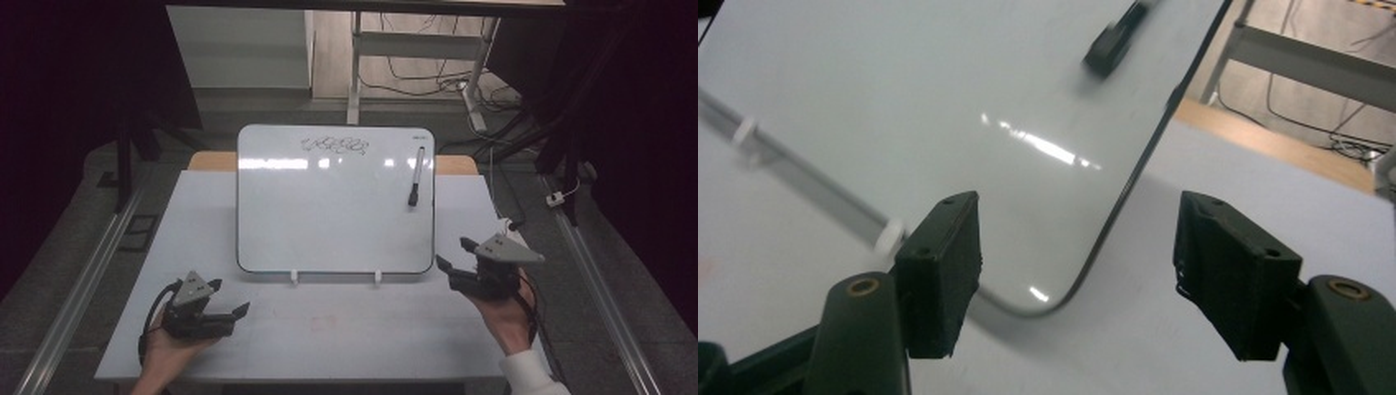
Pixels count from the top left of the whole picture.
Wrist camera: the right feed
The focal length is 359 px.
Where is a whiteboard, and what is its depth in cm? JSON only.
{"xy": [945, 106], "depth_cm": 23.1}
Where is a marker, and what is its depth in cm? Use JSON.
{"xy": [1113, 38], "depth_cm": 19.4}
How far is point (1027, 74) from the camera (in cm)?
21.7
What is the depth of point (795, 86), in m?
0.28
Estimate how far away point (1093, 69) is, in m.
0.20
